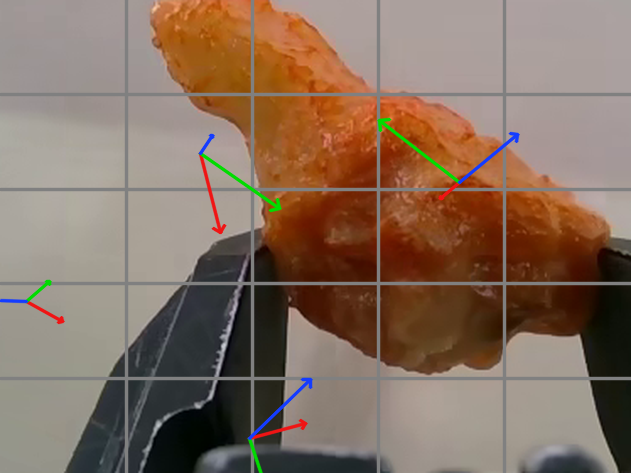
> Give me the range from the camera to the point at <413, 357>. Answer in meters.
0.085 meters
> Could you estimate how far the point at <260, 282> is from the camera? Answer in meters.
0.085 meters
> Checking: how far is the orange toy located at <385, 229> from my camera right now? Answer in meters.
0.080 meters
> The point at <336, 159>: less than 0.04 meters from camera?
nope
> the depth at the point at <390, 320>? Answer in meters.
0.084 meters
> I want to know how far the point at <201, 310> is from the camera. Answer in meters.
0.074 meters
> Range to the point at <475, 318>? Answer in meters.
0.083 meters
